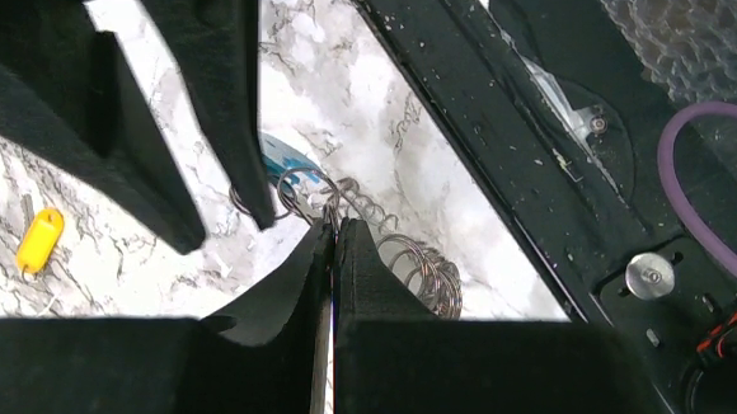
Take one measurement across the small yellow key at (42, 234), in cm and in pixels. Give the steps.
Physical size ≈ 4.9 cm
Endpoints: (24, 272), (55, 210)
Size in the image = sqrt((55 - 24)^2 + (272 - 210)^2) = 69 px
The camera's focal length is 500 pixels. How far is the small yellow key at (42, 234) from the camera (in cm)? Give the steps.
Distance from the camera = focal length * physical size / size in the image = 500 * 4.9 / 69 = 35.5 cm
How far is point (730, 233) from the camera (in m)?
0.309
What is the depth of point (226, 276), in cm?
34.4
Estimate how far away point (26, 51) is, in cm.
9.5
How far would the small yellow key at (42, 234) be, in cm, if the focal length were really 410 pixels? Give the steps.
Distance from the camera = focal length * physical size / size in the image = 410 * 4.9 / 69 = 29.1 cm
